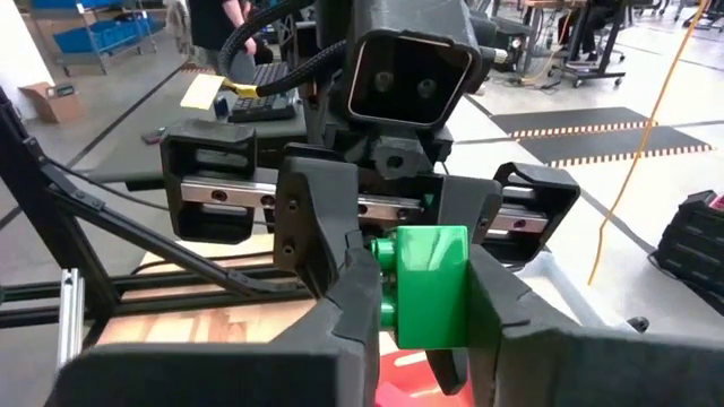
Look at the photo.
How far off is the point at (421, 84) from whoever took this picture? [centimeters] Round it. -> 15 cm
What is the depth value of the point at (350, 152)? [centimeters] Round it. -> 17 cm
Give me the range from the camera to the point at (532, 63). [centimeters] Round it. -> 492 cm
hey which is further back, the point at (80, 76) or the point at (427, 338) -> The point at (80, 76)
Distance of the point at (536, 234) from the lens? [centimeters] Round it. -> 19 cm
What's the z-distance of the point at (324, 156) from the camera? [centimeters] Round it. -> 16 cm
